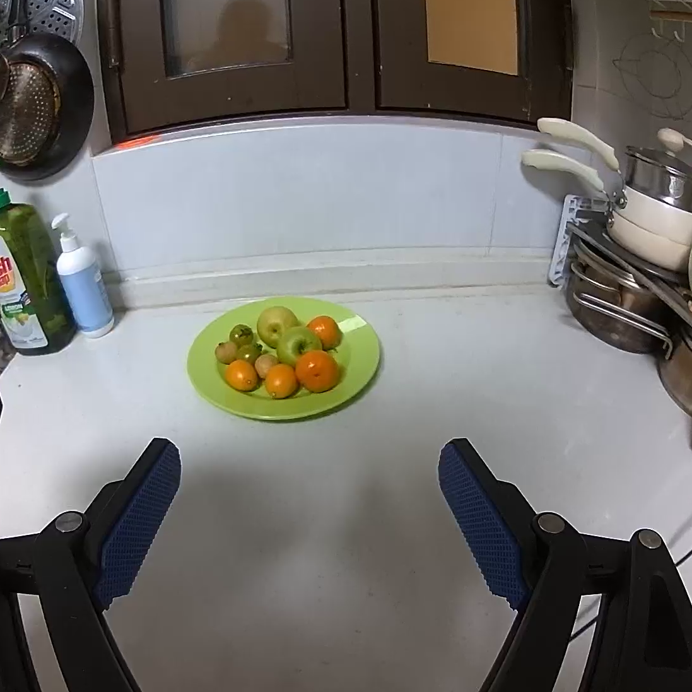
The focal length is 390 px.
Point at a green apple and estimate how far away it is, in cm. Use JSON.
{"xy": [274, 319], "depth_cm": 44.6}
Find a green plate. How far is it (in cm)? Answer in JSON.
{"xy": [358, 356], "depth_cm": 43.5}
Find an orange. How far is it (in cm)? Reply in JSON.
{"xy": [316, 371], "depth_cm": 37.8}
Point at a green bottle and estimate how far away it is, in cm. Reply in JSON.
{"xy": [14, 248], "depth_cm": 39.2}
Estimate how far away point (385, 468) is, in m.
0.327
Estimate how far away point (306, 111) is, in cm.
50.3
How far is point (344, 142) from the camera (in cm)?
47.0
